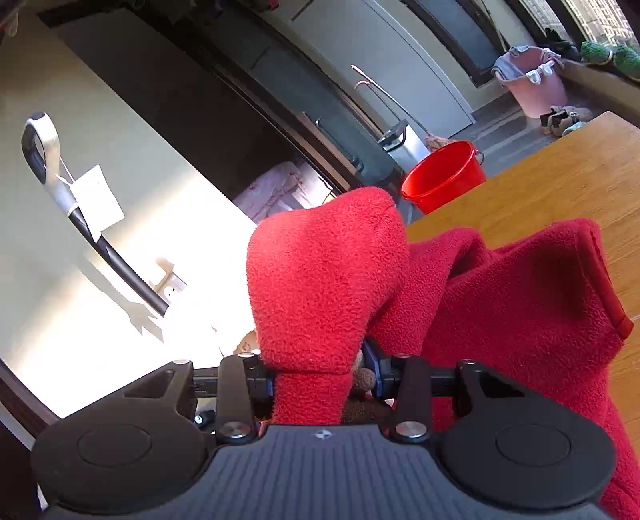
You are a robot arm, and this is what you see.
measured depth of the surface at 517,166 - 32 cm
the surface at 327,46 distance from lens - 183 cm
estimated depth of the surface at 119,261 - 45 cm
